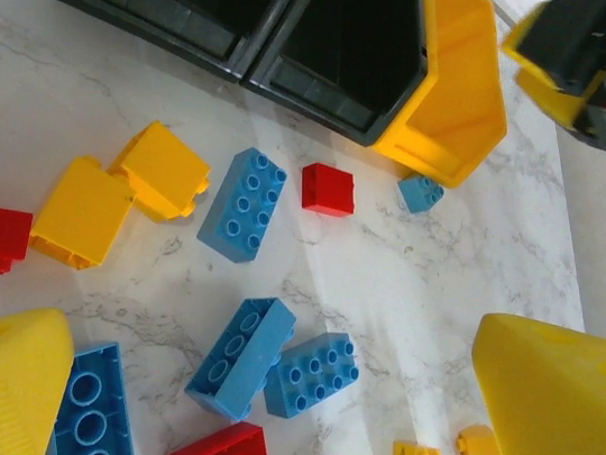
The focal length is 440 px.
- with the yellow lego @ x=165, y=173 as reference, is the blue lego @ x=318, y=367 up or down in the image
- down
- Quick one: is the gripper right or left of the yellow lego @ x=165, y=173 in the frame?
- right
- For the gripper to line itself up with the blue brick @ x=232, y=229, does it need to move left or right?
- left
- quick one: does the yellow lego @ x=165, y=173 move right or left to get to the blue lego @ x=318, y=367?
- right
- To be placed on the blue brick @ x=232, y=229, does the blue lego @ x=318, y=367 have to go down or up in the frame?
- up
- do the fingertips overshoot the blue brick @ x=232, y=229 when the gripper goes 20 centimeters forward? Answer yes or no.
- yes
